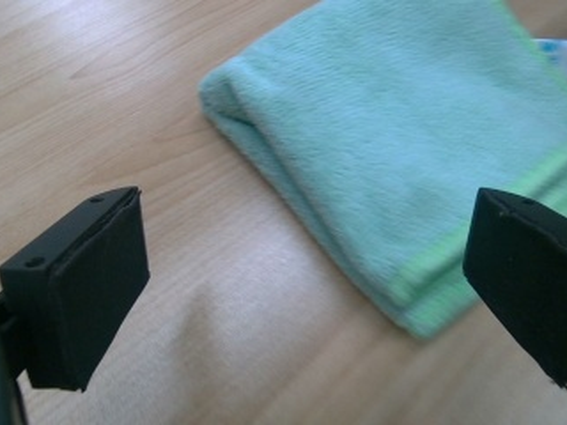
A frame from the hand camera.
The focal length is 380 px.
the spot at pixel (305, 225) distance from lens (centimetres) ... 14.3
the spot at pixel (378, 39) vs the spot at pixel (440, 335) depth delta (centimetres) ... 2.0
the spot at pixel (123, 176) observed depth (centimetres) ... 15.1
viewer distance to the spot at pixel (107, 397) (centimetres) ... 11.7
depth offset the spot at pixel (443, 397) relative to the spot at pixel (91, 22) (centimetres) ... -7.1
